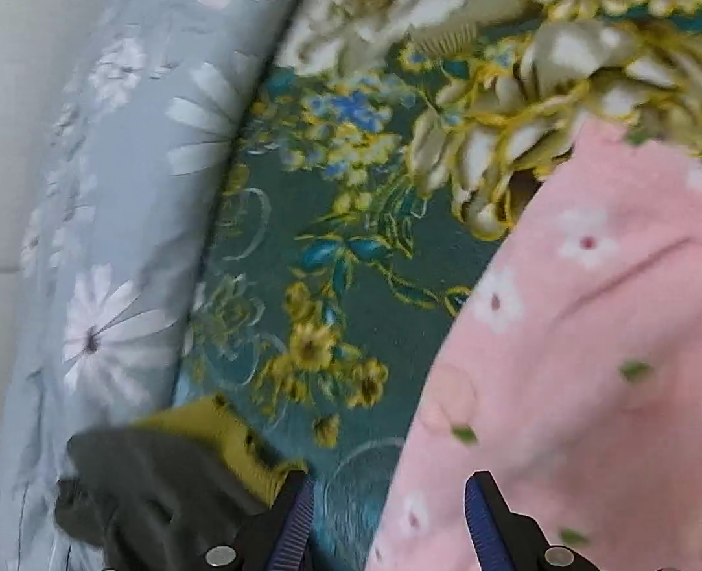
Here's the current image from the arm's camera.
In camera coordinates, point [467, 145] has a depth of 230 millimetres.
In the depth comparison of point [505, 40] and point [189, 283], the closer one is point [505, 40].
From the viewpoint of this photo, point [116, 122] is 349 millimetres away.
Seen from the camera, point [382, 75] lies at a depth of 263 millimetres.
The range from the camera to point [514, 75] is 213 millimetres.
